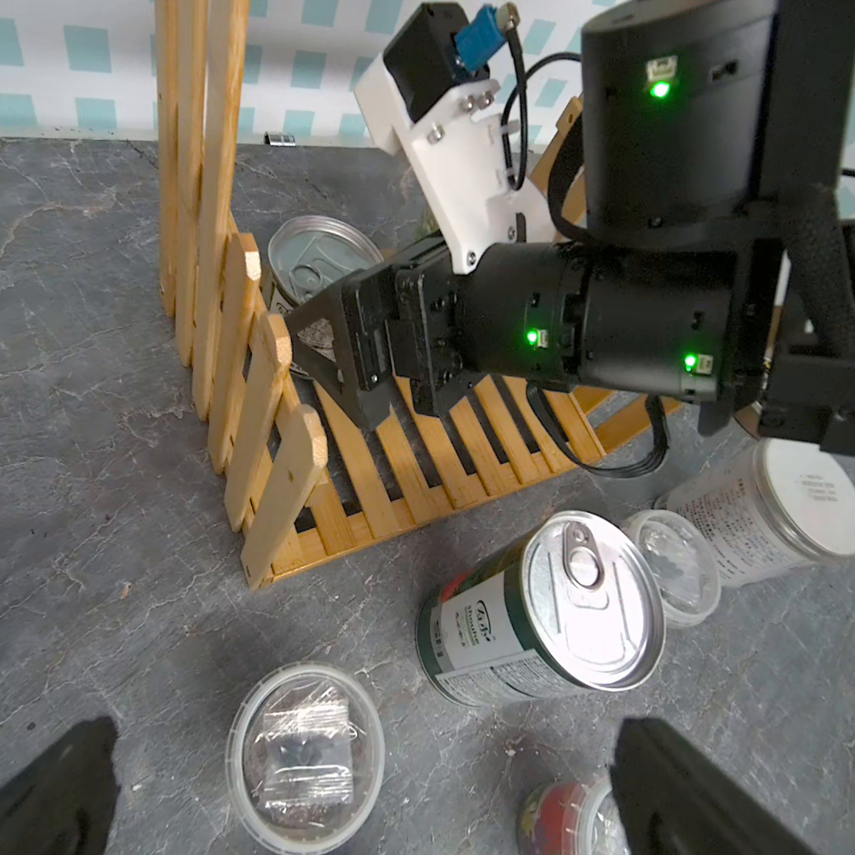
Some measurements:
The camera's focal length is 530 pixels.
From the wrist camera view, how far is the white-lidded jar near column 773, row 507 from the fingertips?
(A) 689 millimeters
(B) 359 millimeters
(B) 359 millimeters
Along the direction of approach, how far does the tin can near column 548, row 622 lie ahead of the tips?
(A) 220 millimeters
(B) 53 millimeters
(C) 450 millimeters
(D) 108 millimeters
(D) 108 millimeters
gripper to the tin can near column 548, row 622: go left or go right?
(A) left
(B) right
(B) right
